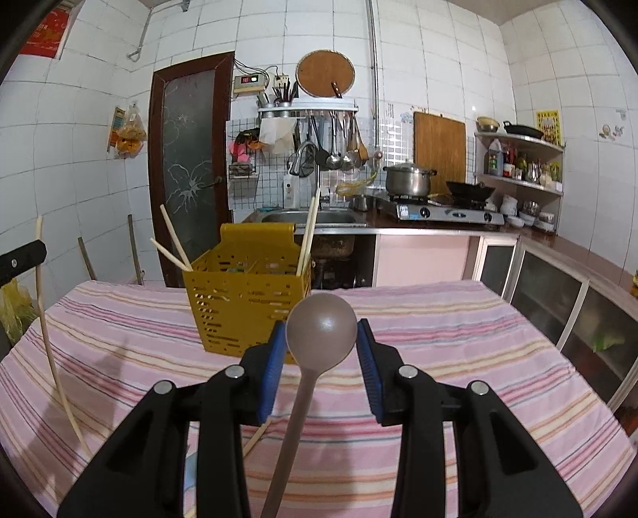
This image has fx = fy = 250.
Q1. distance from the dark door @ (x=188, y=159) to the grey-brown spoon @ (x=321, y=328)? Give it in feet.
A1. 5.6 feet.

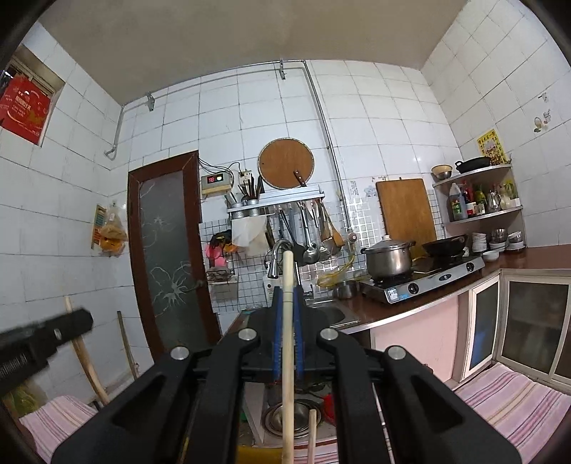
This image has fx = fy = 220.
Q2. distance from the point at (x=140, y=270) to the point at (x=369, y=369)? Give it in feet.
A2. 5.6 feet.

